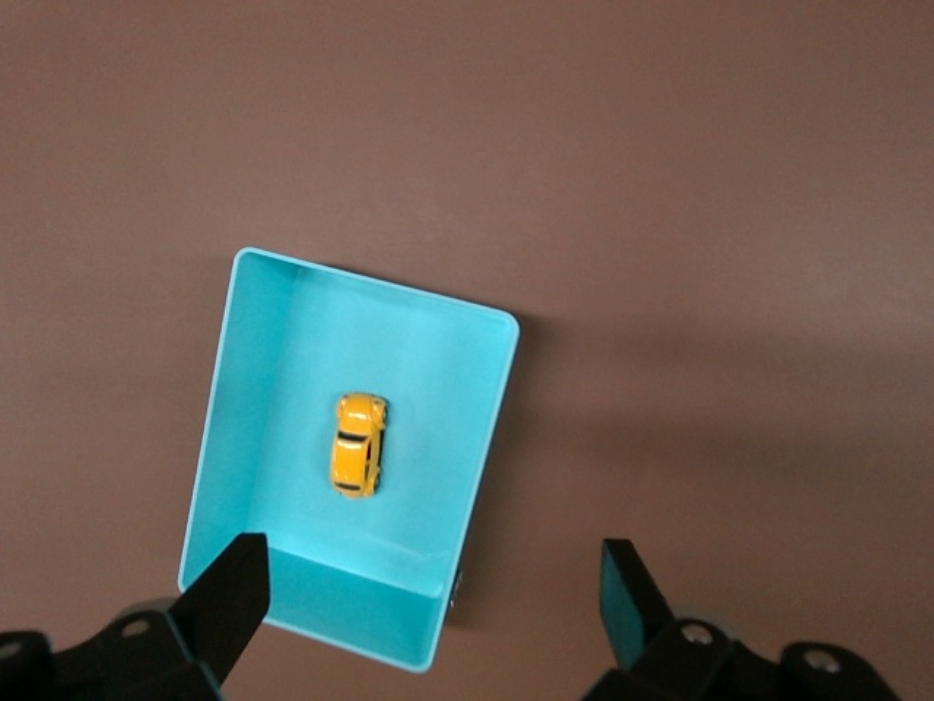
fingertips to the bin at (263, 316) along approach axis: 37 cm
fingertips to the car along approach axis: 37 cm
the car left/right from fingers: 10 cm to the left
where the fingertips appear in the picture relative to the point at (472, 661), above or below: above
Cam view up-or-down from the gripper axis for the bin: up
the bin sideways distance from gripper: 18 cm to the left
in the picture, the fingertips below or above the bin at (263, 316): below
